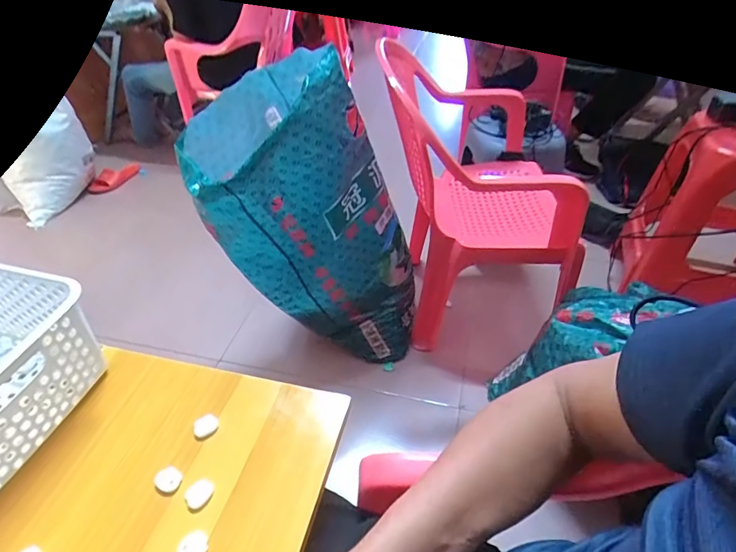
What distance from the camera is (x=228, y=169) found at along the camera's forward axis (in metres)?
0.928

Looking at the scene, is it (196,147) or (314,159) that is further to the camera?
(196,147)

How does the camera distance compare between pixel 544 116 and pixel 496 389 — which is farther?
pixel 544 116

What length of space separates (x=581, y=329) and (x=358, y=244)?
1.500 feet

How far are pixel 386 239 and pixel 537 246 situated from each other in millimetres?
318

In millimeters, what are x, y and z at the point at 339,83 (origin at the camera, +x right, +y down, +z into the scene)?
(-50, -337, 791)

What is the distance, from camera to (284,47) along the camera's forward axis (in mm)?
1675

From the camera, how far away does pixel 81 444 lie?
430mm

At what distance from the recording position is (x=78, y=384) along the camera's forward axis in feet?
1.488

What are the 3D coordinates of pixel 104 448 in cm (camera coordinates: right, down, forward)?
(-24.9, 16.2, 42.7)

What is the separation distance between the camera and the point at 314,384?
1136 mm

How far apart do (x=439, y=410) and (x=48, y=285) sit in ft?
2.574

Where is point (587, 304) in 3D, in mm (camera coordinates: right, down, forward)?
(395, 51, 809)

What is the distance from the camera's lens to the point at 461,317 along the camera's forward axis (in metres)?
1.284

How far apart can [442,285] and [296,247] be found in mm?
434

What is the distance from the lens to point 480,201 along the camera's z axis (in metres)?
1.088

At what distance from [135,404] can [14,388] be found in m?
0.142

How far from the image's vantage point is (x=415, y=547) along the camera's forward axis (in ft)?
0.993

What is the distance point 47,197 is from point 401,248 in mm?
1374

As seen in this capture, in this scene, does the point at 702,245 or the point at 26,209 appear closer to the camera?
the point at 702,245

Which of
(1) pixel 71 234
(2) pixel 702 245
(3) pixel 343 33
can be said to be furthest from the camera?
(3) pixel 343 33

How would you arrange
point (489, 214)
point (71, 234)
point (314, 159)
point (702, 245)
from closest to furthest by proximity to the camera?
point (314, 159) < point (489, 214) < point (702, 245) < point (71, 234)

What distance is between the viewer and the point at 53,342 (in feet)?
1.360
